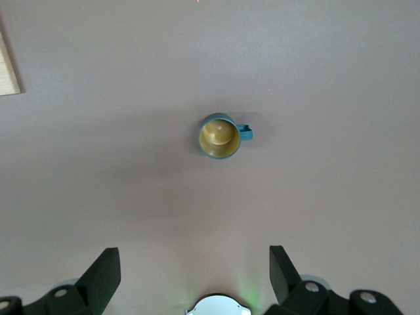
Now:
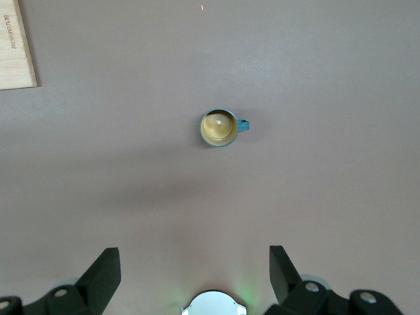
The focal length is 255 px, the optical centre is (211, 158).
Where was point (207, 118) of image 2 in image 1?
[206, 125]
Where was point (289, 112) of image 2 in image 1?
[296, 115]
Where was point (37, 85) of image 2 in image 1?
[21, 92]
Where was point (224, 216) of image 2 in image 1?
[227, 222]
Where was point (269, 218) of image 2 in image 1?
[274, 224]
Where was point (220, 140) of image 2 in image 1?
[221, 147]
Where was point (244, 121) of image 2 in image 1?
[247, 127]
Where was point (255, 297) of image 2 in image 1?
[259, 300]
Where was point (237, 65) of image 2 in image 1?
[239, 65]
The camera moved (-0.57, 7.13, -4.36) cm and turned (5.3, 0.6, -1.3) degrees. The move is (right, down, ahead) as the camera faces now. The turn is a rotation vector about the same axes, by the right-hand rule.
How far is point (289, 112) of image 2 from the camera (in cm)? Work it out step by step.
Match in image 1: (296, 115)
Lens distortion: small
Corrected for the turn = (296, 115) rotated by (-5.3, -0.6, 1.3) degrees = (293, 141)
Disparity in y = 141 − 112 = 29 px
Pixels from centre = 141 − 158 = -17 px
Depth = (focal length × move down − pixels from centre × move ahead) / disparity = (255 × 7.13 − (-17) × (-4.36)) / 29 = (1818.15 − 74.12) / 29 = 1744.03 / 29 = 60.1 cm
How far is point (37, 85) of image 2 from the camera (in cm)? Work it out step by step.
Match in image 1: (21, 92)
Lens distortion: small
Corrected for the turn = (21, 92) rotated by (-5.3, -0.6, 1.3) degrees = (22, 112)
Disparity in y = 112 − 85 = 27 px
Pixels from centre = 112 − 158 = -46 px
Depth = (focal length × move down − pixels from centre × move ahead) / disparity = (255 × 7.13 − (-46) × (-4.36)) / 27 = (1818.15 − 200.56) / 27 = 1617.59 / 27 = 59.9 cm
